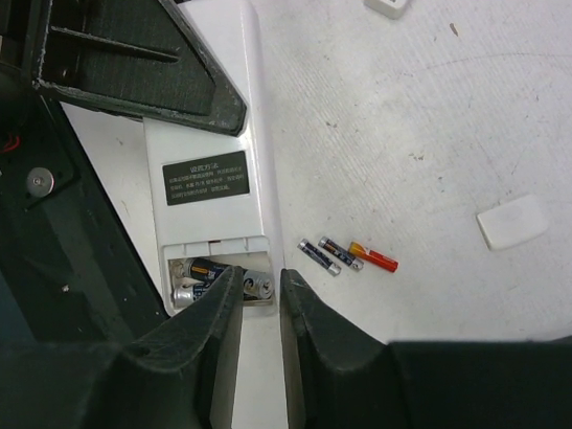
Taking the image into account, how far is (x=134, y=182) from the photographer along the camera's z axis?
1.271 ft

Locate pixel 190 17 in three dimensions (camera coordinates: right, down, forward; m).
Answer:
(-0.038, -0.079, 0.164)

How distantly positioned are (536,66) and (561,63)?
0.018 m

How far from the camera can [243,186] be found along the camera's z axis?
0.161 m

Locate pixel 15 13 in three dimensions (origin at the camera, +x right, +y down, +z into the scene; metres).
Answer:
(-0.104, -0.078, 0.154)

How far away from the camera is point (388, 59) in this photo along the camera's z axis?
14.39 inches

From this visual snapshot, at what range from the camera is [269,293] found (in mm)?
164

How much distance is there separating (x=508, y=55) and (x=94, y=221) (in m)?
0.399

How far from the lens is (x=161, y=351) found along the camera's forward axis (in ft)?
0.239

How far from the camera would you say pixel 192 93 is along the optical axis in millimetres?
157

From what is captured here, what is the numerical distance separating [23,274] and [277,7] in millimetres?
355

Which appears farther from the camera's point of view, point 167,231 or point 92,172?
point 92,172

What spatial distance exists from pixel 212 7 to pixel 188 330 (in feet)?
0.429

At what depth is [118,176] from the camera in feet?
1.276

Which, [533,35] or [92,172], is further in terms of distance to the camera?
[92,172]

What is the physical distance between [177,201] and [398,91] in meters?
0.262

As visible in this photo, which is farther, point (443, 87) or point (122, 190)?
point (122, 190)

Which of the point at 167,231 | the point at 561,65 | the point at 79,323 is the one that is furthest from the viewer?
the point at 79,323

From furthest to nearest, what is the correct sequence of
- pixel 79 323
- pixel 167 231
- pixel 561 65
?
pixel 79 323 → pixel 561 65 → pixel 167 231

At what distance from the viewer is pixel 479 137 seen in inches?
14.00

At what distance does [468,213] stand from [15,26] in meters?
0.336

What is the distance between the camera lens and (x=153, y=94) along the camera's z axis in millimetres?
160

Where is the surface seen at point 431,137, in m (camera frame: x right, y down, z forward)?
(0.124, -0.066, 0.360)
